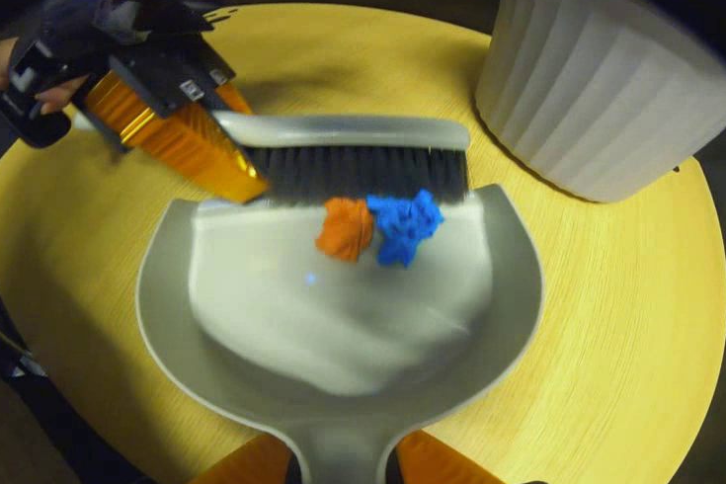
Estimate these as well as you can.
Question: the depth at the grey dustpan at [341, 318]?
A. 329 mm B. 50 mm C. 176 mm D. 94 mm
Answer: C

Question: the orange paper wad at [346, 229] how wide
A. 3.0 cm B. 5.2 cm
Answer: A

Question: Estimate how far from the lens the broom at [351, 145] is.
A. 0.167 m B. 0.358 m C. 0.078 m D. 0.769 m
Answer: A

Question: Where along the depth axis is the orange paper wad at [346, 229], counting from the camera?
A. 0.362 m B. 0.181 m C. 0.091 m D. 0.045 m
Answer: B

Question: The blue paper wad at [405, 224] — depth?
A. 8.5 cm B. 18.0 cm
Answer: B

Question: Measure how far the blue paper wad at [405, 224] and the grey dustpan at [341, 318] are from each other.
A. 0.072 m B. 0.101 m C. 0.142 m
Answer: A

